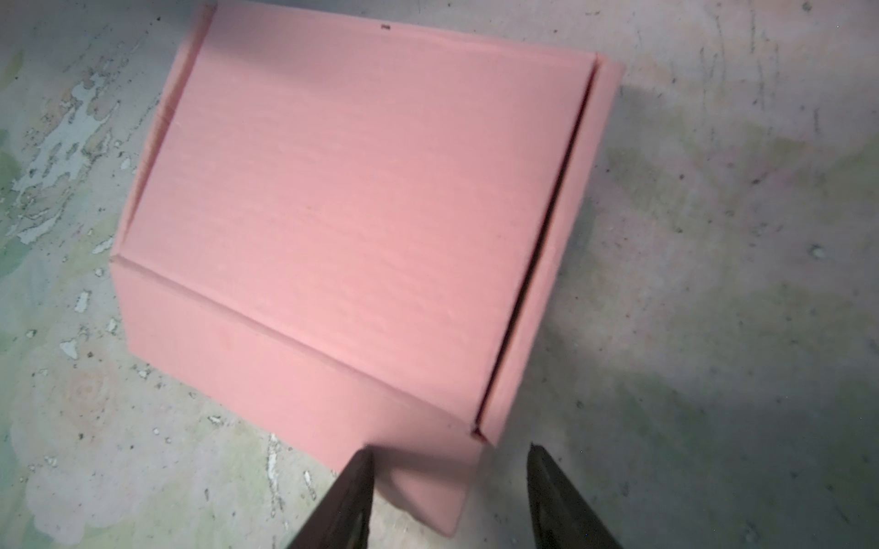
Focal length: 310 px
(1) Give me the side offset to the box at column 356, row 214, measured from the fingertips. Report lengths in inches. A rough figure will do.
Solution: 1in left.
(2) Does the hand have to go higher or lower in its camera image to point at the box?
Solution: Up.
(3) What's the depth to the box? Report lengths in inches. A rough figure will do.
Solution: 4in.
